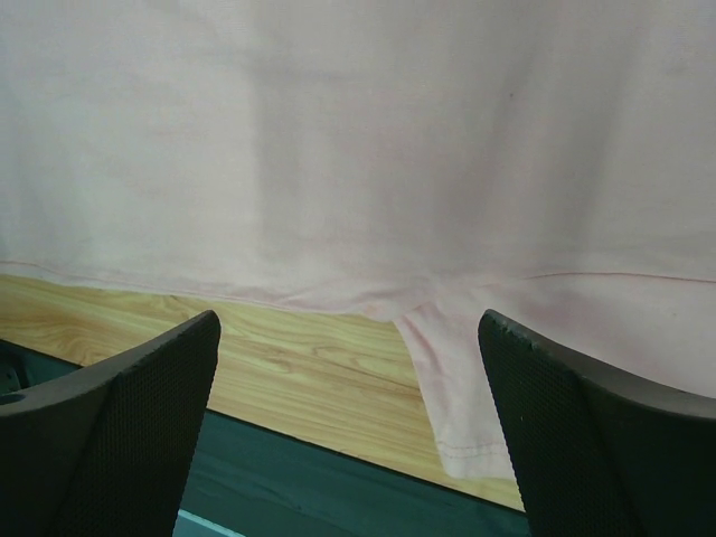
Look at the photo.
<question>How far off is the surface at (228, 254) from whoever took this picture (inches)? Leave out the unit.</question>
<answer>10</answer>
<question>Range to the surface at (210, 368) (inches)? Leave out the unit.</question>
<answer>6</answer>
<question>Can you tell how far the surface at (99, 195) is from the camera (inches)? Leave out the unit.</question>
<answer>11</answer>
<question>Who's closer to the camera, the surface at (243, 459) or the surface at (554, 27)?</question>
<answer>surface at (554, 27)</answer>
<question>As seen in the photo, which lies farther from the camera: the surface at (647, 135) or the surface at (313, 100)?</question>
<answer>surface at (313, 100)</answer>
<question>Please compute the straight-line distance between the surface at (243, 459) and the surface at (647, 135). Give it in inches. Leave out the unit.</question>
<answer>12</answer>
